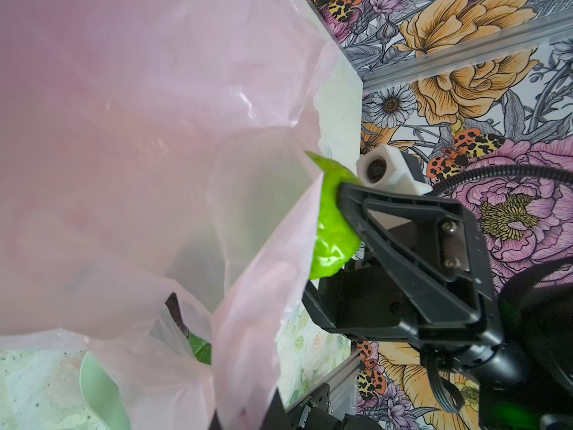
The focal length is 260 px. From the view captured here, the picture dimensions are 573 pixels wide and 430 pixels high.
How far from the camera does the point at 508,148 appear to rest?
0.654 m

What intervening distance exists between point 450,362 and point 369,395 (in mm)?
690

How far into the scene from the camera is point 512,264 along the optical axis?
0.638 metres

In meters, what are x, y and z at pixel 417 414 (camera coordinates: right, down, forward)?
(0.318, 0.465, 0.706)

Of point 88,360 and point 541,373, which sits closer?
point 88,360

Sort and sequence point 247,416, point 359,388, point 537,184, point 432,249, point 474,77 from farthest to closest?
point 359,388, point 474,77, point 537,184, point 432,249, point 247,416

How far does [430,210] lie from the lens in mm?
157

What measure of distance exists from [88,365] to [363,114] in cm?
86.0

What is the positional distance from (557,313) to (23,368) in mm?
363

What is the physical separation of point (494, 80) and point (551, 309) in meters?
0.678

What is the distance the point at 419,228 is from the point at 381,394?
2.488 ft

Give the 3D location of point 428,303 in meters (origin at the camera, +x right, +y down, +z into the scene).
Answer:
(0.067, 0.040, 0.137)

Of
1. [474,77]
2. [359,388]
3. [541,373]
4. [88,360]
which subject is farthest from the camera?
[359,388]

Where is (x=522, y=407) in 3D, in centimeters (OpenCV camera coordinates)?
(16.4, 12.8, 21.2)

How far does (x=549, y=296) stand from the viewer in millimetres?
192

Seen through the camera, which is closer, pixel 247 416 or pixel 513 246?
pixel 247 416

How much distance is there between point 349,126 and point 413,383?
0.631m

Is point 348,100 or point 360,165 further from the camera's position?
point 348,100

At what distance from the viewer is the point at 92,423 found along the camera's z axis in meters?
0.208

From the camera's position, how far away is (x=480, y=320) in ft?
0.482

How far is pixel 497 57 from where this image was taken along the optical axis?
672 millimetres

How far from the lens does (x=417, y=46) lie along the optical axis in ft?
2.261

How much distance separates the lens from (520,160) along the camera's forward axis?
64.4 centimetres
